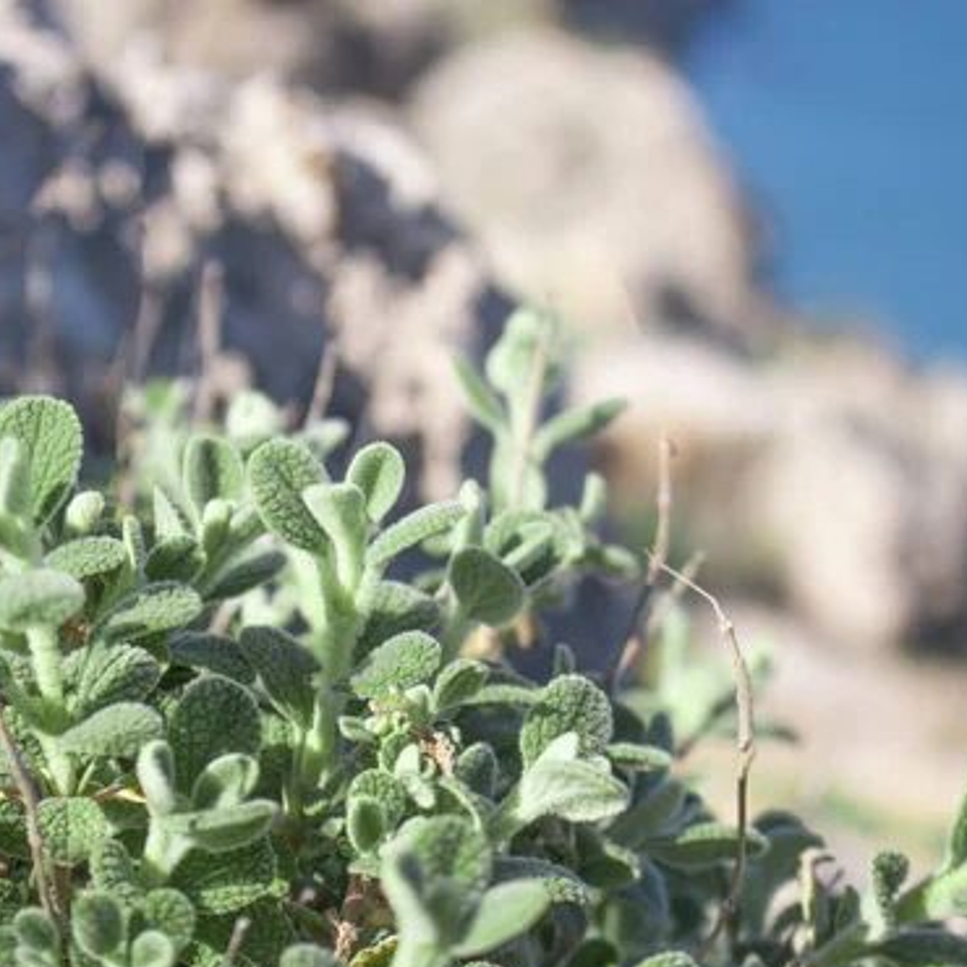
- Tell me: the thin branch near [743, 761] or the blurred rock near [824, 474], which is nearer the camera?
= thin branch
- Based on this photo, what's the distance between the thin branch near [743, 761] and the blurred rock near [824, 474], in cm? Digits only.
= 394
